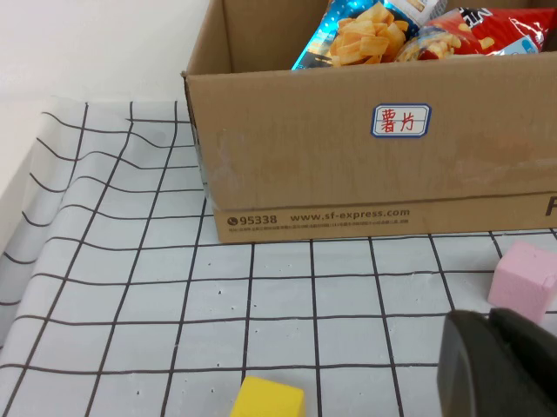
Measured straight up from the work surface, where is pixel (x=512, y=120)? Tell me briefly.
It's 10.6 centimetres up.
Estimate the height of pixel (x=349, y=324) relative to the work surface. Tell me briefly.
Its height is 0.0 centimetres.
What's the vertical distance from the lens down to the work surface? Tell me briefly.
The camera is at 29.6 centimetres.
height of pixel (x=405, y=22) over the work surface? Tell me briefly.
It's 13.4 centimetres up.
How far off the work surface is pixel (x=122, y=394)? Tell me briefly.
Its height is 0.0 centimetres.
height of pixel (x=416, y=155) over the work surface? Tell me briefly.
It's 8.3 centimetres up.
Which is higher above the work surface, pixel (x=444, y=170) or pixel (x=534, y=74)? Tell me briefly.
It's pixel (x=534, y=74).
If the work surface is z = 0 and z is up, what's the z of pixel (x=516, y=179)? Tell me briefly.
It's 5.5 centimetres up.
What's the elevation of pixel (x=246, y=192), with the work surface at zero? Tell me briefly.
Its height is 5.7 centimetres.
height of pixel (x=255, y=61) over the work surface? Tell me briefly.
Its height is 7.2 centimetres.
